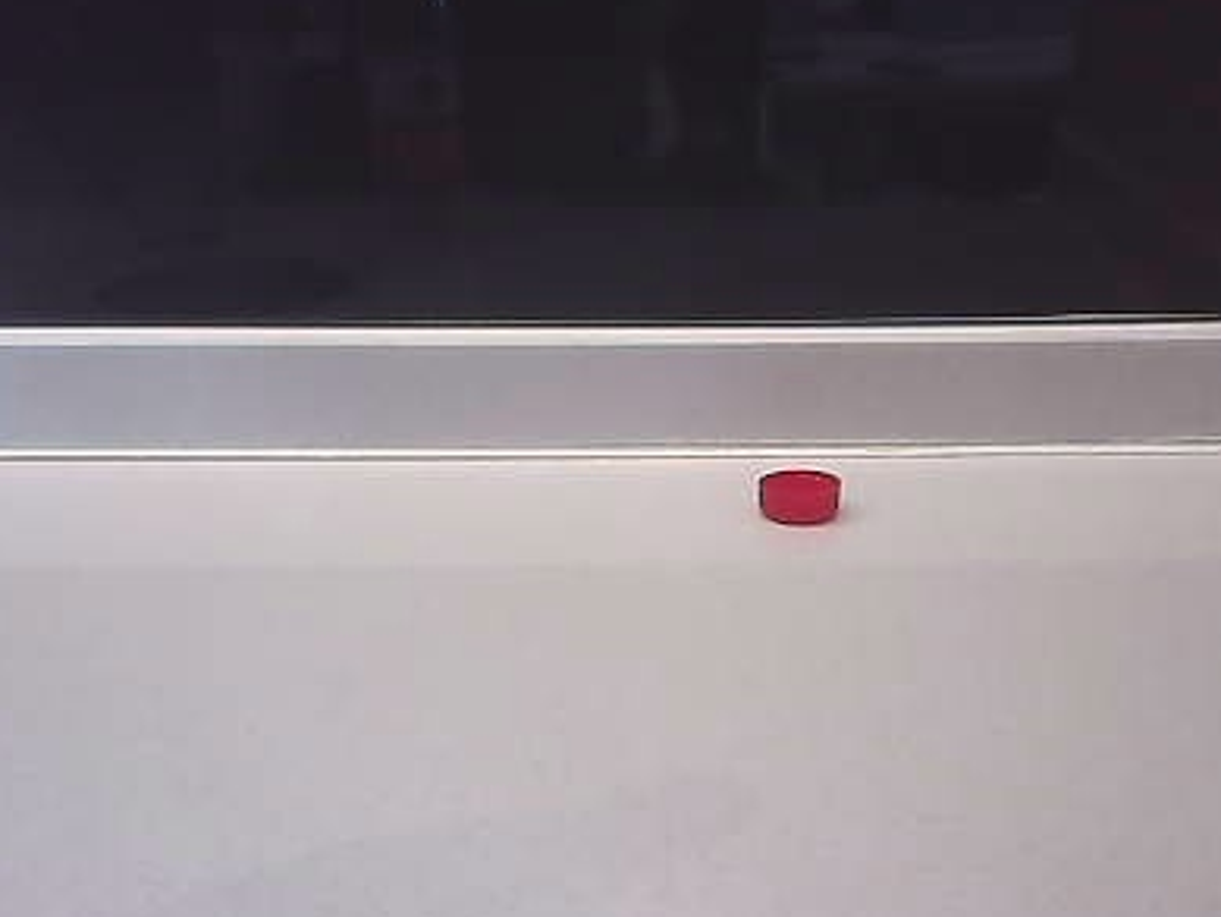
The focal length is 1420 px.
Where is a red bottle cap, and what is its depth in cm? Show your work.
Position in the image: (805, 494)
Edge pixels: (758, 497), (842, 497)
Apparent size = 842 − 758 = 84 px
Real size ≈ 3.4 cm
Depth = focal length × real size / apparent size = 1420 × 3.4 / 84 = 57.5 cm
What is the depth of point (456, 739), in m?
0.403
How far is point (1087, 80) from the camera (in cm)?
60.5
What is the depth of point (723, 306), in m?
0.645
